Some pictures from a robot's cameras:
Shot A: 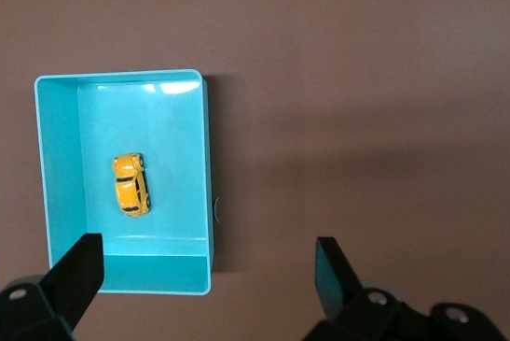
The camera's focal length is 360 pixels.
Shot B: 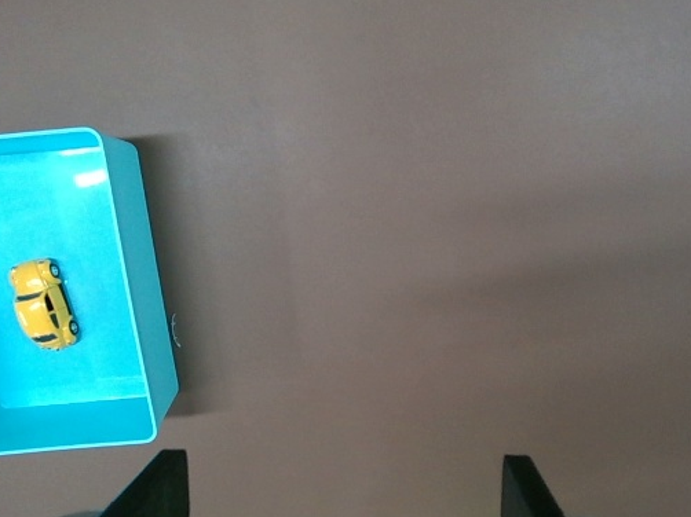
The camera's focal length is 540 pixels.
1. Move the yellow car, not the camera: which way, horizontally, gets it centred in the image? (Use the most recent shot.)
Right.
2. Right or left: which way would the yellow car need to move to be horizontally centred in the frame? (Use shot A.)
Right.
